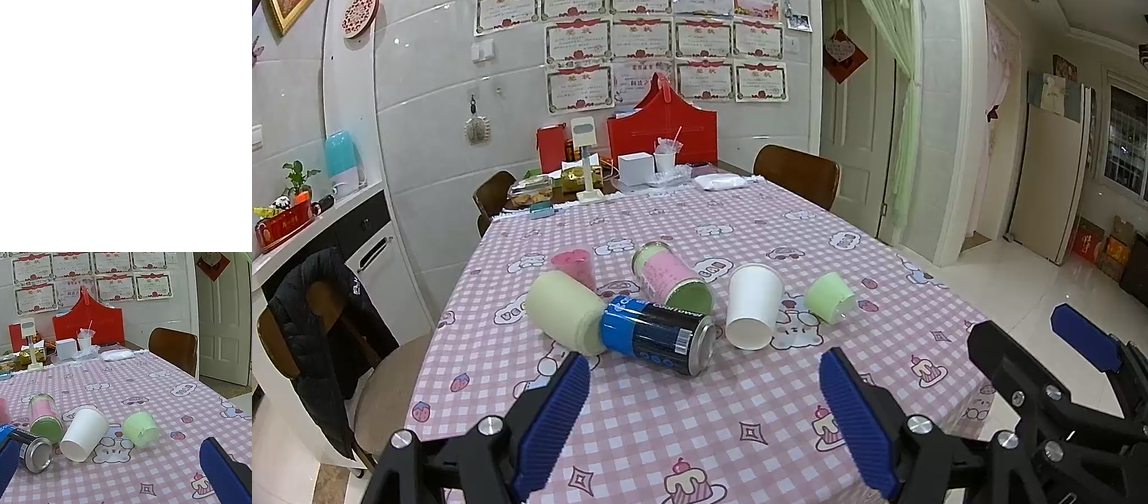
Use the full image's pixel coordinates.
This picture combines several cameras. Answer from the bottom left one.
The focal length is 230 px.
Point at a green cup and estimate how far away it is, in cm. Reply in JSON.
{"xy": [141, 429], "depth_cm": 38.7}
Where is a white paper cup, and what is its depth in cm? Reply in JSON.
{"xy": [84, 434], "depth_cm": 38.8}
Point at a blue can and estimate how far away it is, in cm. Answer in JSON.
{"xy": [24, 446], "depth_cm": 34.8}
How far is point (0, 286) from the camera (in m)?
1.327
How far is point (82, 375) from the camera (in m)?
0.861
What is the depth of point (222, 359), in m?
2.400
